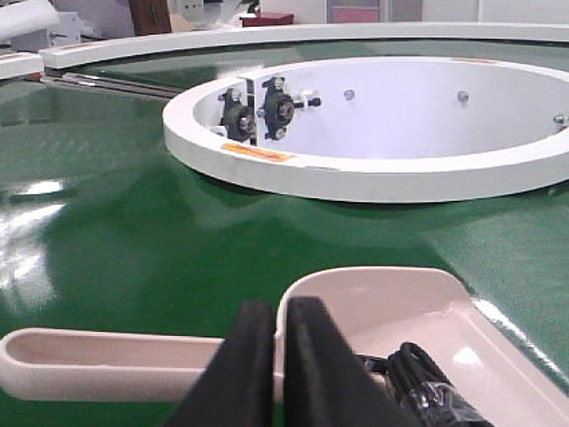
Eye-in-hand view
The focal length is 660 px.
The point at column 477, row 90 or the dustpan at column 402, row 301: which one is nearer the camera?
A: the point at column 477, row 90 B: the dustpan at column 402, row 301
B
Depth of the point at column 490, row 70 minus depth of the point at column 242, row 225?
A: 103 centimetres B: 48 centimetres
B
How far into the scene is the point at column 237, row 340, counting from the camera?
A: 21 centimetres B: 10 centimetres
B
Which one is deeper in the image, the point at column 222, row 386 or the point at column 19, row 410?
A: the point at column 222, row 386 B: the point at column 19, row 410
B
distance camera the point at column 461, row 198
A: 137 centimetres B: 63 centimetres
B
